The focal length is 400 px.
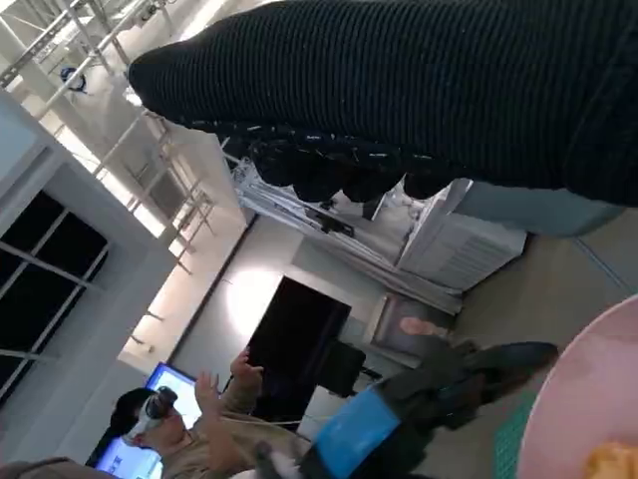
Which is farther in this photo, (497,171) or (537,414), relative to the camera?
(537,414)

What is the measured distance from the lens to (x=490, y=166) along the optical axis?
8.1cm

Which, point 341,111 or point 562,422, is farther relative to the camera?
point 562,422

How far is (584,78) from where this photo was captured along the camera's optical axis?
0.219 ft

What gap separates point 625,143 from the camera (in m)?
0.07

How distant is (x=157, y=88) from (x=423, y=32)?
6.2 centimetres

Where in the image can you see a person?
(174, 424)

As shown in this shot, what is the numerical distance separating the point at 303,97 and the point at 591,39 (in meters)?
0.05

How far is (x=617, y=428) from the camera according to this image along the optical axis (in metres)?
0.28

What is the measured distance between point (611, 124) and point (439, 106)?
0.094 feet

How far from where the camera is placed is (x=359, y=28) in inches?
3.25

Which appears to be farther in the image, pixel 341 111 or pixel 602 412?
pixel 602 412

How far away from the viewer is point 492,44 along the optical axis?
73 millimetres

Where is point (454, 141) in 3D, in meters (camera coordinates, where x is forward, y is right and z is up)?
(0.080, 0.027, 0.019)

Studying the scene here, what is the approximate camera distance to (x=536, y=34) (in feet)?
0.23

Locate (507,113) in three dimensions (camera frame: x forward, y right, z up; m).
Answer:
(0.075, 0.035, 0.023)

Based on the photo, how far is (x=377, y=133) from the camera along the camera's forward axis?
3.34 inches

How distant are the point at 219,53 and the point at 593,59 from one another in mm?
73
